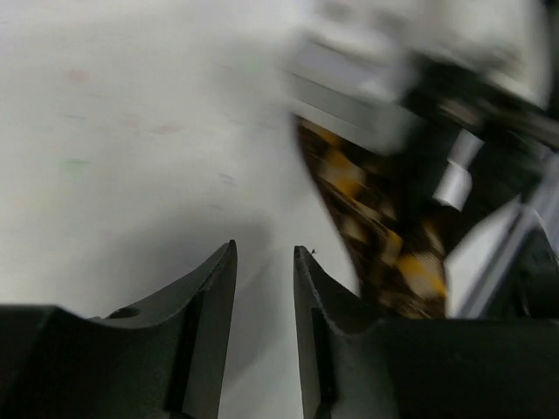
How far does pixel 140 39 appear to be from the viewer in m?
0.16

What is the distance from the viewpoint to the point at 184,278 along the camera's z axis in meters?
0.10

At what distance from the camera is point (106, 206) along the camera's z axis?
5.51 inches

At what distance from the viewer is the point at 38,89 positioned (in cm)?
13.2

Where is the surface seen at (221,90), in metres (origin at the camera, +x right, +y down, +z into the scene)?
(-0.030, -0.064, 0.180)

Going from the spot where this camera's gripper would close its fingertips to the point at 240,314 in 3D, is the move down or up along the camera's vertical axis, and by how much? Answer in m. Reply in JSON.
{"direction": "down", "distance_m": 0.033}

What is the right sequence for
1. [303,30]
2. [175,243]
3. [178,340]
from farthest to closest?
[303,30], [175,243], [178,340]

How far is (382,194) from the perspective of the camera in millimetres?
214

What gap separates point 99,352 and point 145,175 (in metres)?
0.12

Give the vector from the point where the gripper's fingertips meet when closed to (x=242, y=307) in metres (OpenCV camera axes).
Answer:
(-0.012, 0.029, 0.018)

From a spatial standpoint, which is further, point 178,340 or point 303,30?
point 303,30

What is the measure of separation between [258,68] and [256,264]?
0.367 feet

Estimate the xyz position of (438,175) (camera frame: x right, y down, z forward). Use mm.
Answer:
(92, -21, 196)

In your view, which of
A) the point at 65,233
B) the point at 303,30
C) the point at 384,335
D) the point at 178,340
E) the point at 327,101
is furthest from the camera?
the point at 303,30

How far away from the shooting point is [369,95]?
0.299 ft

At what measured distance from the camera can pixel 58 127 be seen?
0.440ft

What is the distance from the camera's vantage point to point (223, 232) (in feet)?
0.55

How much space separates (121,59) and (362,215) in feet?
0.50

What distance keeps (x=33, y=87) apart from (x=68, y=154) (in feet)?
0.09

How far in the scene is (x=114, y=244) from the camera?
13.9 cm

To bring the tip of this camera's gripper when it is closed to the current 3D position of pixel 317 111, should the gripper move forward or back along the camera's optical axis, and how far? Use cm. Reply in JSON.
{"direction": "back", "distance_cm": 3.3}

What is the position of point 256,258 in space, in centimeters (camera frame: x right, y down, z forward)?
(-1.1, 2.4, 17.7)

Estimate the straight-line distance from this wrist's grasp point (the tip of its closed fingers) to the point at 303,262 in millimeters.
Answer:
34

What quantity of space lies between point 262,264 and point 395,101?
4.38 inches

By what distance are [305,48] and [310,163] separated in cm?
10.7

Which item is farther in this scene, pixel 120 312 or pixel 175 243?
pixel 175 243
